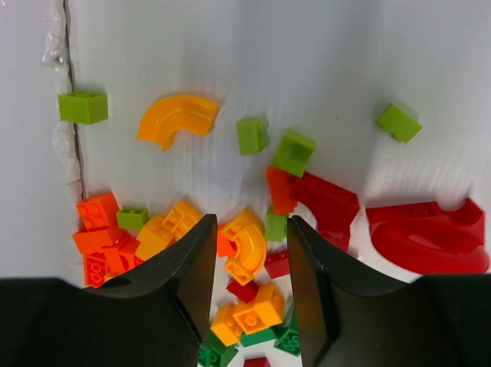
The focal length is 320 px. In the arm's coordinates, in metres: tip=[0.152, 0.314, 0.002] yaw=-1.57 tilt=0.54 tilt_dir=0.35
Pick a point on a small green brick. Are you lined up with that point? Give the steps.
Small green brick: at (80, 107)
Going straight down, the gripper lands at: (259, 203)
Error right in the picture ≈ -0.084 m
Error up in the picture ≈ 0.050 m
Picture right, in the arm's axes = (cos(yaw), sin(yaw)) = (cos(-1.57), sin(-1.57)) = (0.001, -1.000)
Picture up, in the arm's axes = (-sin(yaw), cos(yaw)) = (1.000, 0.001)
Move = error right × picture right + error up × picture up = -0.084 × (0.001, -1.000) + 0.050 × (1.000, 0.001) = (0.050, 0.084) m
Goal = tip + move = (0.152, 0.314) + (0.050, 0.084) = (0.202, 0.398) m
Distance to move = √(0.050² + 0.084²) = 0.098 m
Lined up (within 0.02 m)? 0.098 ≥ 0.02, so no
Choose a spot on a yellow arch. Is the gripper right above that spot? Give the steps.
Yellow arch: at (175, 112)
Going straight down, the gripper lands at: (259, 203)
Error right in the picture ≈ -0.040 m
Error up in the picture ≈ 0.047 m
Picture right, in the arm's axes = (cos(yaw), sin(yaw)) = (cos(-1.57), sin(-1.57)) = (0.001, -1.000)
Picture up, in the arm's axes = (-sin(yaw), cos(yaw)) = (1.000, 0.001)
Move = error right × picture right + error up × picture up = -0.040 × (0.001, -1.000) + 0.047 × (1.000, 0.001) = (0.047, 0.040) m
Goal = tip + move = (0.152, 0.314) + (0.047, 0.040) = (0.199, 0.354) m
Distance to move = √(0.047² + 0.040²) = 0.062 m
Lined up (within 0.02 m)? 0.062 ≥ 0.02, so no
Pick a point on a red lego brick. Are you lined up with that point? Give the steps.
Red lego brick: at (426, 238)
Going straight down, the gripper lands at: (259, 203)
Error right in the picture ≈ 0.077 m
Error up in the picture ≈ -0.002 m
Picture right, in the arm's axes = (cos(yaw), sin(yaw)) = (cos(-1.57), sin(-1.57)) = (0.001, -1.000)
Picture up, in the arm's axes = (-sin(yaw), cos(yaw)) = (1.000, 0.001)
Move = error right × picture right + error up × picture up = 0.077 × (0.001, -1.000) + (-0.002) × (1.000, 0.001) = (-0.002, -0.077) m
Goal = tip + move = (0.152, 0.314) + (-0.002, -0.077) = (0.150, 0.237) m
Distance to move = √((-0.002)² + (-0.077)²) = 0.077 m
Lined up (within 0.02 m)? 0.077 ≥ 0.02, so no
